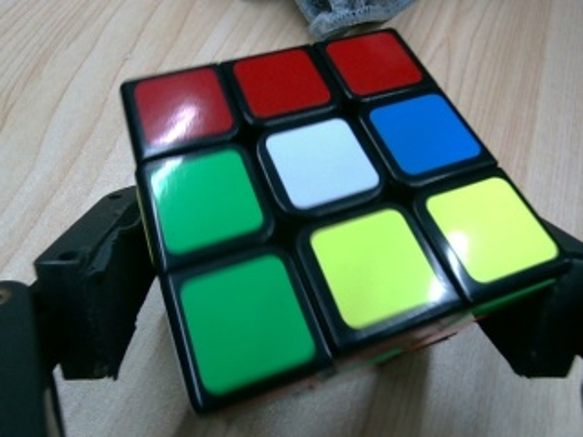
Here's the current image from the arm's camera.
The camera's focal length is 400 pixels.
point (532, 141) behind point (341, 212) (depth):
3 inches
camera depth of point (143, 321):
4 inches
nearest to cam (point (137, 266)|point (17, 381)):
point (17, 381)
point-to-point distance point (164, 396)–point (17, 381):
2 inches
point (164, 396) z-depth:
4 inches
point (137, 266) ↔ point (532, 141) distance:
6 inches
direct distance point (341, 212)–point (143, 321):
3 inches
